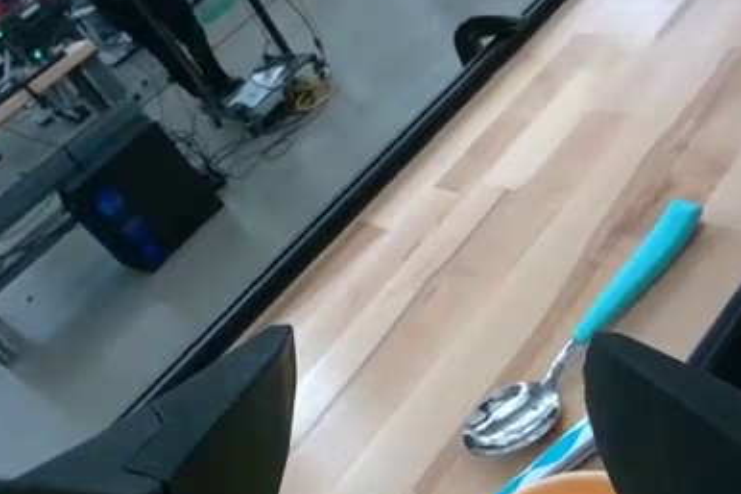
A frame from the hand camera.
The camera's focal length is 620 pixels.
- Is the handle located at (567, 452) positioned to the left or right of the gripper in this frame? Tell me briefly.
- Right, I think.
- What vertical jog, in the gripper's own frame, puts the fingertips in line with the spoon located at (513, 419)? Tell me briefly.
- Offset is 13.7 centimetres down.
- Camera-to-spoon located at (513, 419) range? Tell me briefly.
- The camera is 31.6 centimetres from the spoon located at (513, 419).
- Distance of the handle located at (567, 452) from the lens? Tell me briefly.
- Roughly 29.4 centimetres.
- For the next grasp on the spoon located at (513, 419), shift left or shift right? Tell me briefly.
- It's right for the spoon located at (513, 419).
